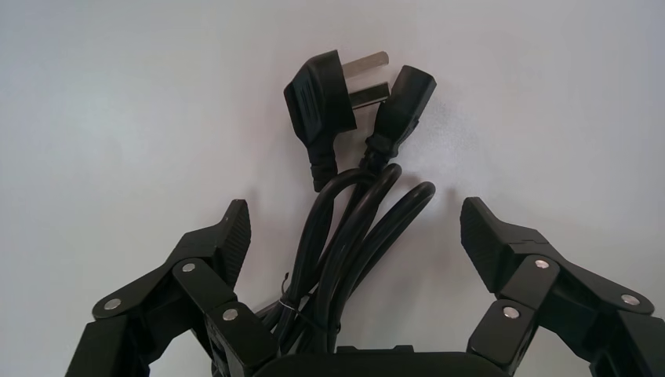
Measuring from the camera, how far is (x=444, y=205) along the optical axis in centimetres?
19.3

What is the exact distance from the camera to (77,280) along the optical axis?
0.212 metres

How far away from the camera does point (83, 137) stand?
7.95 inches

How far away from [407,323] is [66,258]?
0.215 meters

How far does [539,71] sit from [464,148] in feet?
0.188

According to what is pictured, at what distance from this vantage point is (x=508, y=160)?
191 millimetres

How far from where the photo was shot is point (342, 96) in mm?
150

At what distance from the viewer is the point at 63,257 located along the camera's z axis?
211mm

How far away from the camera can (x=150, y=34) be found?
194 millimetres

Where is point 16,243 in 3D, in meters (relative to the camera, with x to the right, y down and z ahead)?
(-0.198, 0.031, 0.211)

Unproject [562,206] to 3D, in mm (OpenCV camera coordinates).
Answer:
(131, 8, 193)

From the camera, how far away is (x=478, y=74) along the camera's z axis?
0.610ft

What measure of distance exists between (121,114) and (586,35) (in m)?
0.265

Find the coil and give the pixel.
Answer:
(345, 243)

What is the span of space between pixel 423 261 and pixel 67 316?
0.226 m
